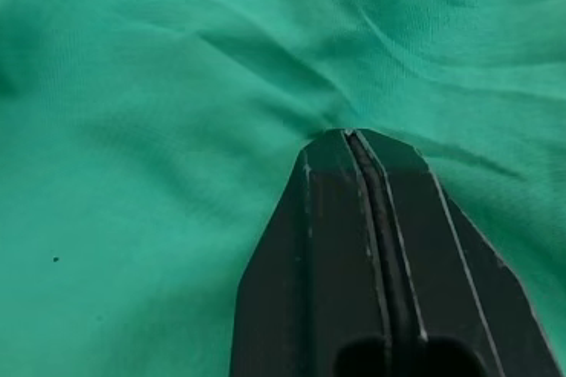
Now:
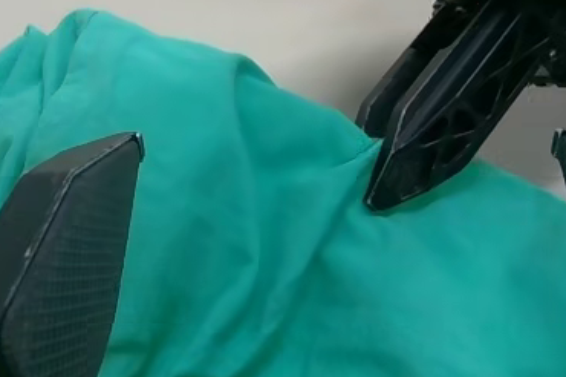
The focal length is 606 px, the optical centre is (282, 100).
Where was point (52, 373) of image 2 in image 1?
on the gripper
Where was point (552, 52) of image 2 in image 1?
out of view
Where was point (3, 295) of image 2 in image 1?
on the gripper
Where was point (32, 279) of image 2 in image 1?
on the gripper
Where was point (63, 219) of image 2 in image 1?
on the gripper
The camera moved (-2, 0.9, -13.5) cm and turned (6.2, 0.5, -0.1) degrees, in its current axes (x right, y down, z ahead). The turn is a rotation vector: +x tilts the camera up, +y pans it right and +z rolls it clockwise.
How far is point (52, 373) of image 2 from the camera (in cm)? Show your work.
Same point in image 1: it moves with the camera, so can't triangulate
Depth ~ 6.5 cm
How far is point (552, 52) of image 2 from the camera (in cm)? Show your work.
Same point in image 1: out of view, so can't triangulate
Depth ~ 17.3 cm
